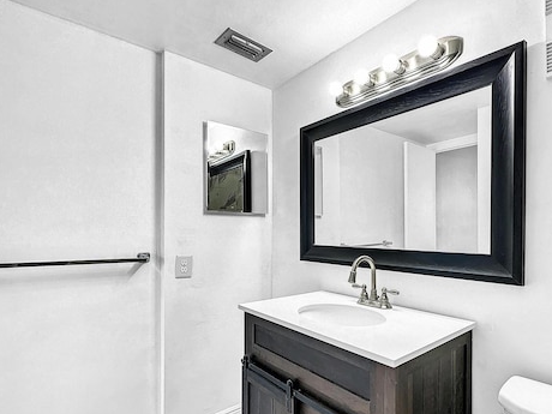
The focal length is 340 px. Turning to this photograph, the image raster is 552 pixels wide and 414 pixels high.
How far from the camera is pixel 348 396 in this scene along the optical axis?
956 mm

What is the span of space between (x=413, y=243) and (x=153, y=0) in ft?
4.85

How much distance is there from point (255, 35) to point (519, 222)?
1.42m

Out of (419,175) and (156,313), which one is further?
(156,313)

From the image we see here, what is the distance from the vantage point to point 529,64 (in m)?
1.05

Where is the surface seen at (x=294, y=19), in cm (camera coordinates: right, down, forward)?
(9, -83, 158)

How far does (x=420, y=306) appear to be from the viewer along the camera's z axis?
4.28 feet

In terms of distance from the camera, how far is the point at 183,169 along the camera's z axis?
1.90m

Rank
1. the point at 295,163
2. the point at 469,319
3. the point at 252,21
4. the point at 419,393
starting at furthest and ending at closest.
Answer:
the point at 295,163 > the point at 252,21 > the point at 469,319 > the point at 419,393

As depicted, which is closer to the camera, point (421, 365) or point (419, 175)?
point (421, 365)

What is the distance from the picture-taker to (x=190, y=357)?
184 cm

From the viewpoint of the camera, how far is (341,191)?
5.67 ft

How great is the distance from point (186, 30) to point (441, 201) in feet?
4.59

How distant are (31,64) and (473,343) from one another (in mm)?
2100

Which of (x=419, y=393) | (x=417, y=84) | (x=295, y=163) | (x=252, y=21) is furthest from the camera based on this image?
(x=295, y=163)

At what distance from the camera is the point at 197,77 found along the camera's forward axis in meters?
1.99

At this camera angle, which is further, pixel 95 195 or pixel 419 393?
pixel 95 195

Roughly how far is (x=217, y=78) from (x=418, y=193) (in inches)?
53.3

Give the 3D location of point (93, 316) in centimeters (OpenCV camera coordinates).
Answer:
(-87, 53, 164)

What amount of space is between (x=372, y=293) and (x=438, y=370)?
441 mm

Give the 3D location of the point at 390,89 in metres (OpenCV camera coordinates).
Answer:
(0.50, -0.50, 1.47)

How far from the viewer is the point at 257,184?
216cm

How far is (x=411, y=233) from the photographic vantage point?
4.48ft
